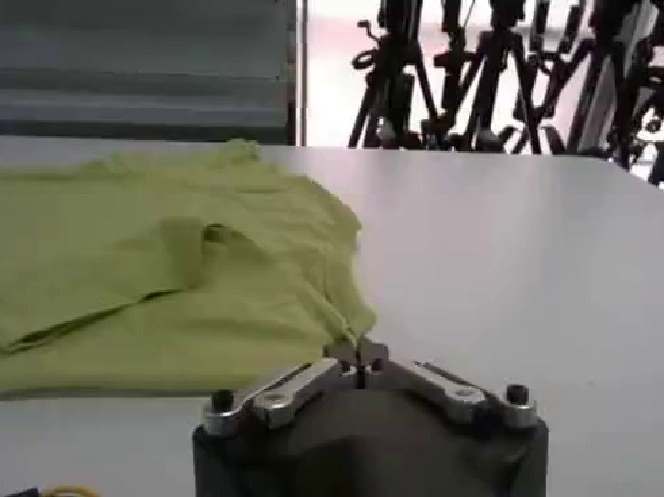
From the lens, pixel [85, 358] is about 226 millimeters away.
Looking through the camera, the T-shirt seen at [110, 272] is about 286 millimeters away.
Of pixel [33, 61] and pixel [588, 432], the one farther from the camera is pixel [33, 61].
